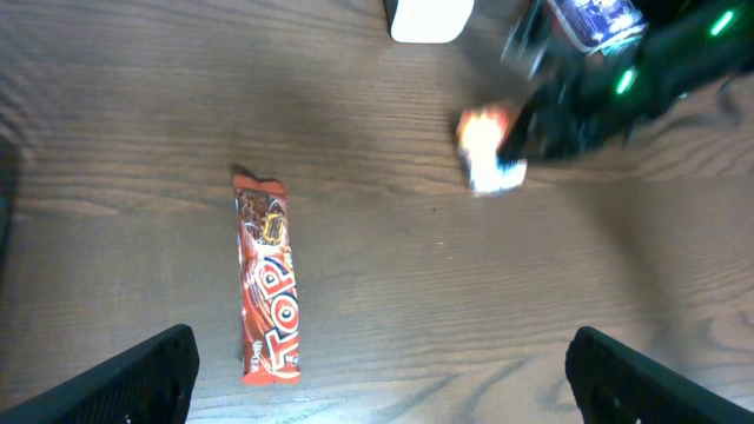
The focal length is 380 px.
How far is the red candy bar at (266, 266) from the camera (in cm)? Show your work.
Real size ≈ 18.1 cm
Opposite edges: (262, 178), (273, 383)
Apparent size = √((273 − 262)² + (383 − 178)²) = 205 px
Depth = focal length × real size / apparent size = 380 × 18.1 / 205 = 33.6 cm
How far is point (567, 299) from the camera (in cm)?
42.0
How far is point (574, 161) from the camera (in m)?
0.472
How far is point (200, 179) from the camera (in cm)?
34.9
